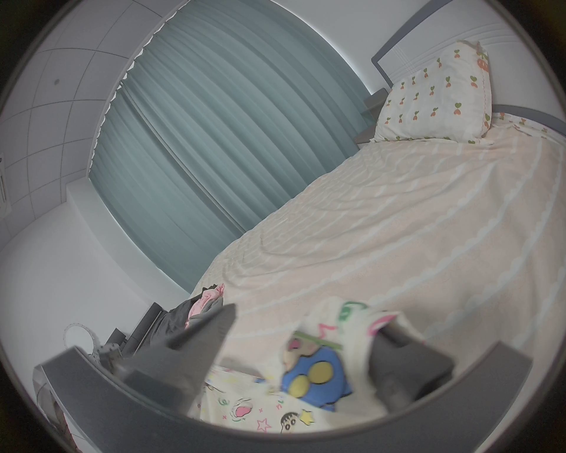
distance from the point at 204,149 to the point at 240,250?
Options: 466.7 centimeters | 1011.4 centimeters | 215.3 centimeters | 99.3 centimeters
99.3 centimeters
distance from the point at 341,154 to the point at 207,166?
Options: 119.6 centimeters | 62.3 centimeters
119.6 centimeters
distance from the point at 270,174 to the point at 337,116?
Options: 76.4 centimeters | 40.6 centimeters
76.4 centimeters
Checking: how far is the point at 204,149 from my camera right now?
Options: 64.9 centimeters | 120.6 centimeters | 417.2 centimeters | 224.4 centimeters
120.6 centimeters
Tell me the distance from the camera to the point at 180,125.
Options: 109.7 centimeters | 197.3 centimeters
109.7 centimeters
